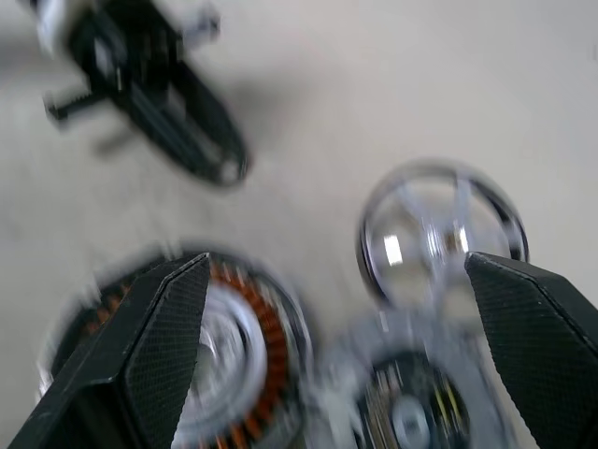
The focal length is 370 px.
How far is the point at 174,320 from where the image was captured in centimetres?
7.5

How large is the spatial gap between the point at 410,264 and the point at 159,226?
132 mm

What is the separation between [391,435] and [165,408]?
9.9 centimetres

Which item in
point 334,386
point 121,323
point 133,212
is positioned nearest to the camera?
point 121,323

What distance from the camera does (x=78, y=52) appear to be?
0.19m

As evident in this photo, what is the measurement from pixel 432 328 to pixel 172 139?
15.4 centimetres

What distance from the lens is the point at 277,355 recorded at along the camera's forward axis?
0.15m

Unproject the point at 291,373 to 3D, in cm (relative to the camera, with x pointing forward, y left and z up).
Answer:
(14.5, 0.0, -5.8)

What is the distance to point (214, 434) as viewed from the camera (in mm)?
129

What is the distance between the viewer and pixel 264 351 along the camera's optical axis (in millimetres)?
145

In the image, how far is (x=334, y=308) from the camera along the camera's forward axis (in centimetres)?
17.8

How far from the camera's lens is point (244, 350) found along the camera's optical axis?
14.3 cm

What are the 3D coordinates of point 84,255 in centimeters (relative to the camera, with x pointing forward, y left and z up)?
(17.8, 10.1, -1.4)

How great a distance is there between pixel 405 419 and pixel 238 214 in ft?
0.41

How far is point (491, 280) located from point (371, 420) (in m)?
0.08

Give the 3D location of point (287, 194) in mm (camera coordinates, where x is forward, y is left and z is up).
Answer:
(214, 3, 18)

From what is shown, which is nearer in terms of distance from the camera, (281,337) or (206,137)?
(281,337)

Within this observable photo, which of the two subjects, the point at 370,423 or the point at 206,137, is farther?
the point at 206,137

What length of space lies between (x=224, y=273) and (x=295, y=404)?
2.35 inches

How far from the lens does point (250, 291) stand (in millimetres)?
159

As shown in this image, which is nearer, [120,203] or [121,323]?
[121,323]

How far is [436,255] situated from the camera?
0.564 feet

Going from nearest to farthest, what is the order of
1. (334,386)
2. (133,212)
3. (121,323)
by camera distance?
(121,323), (334,386), (133,212)
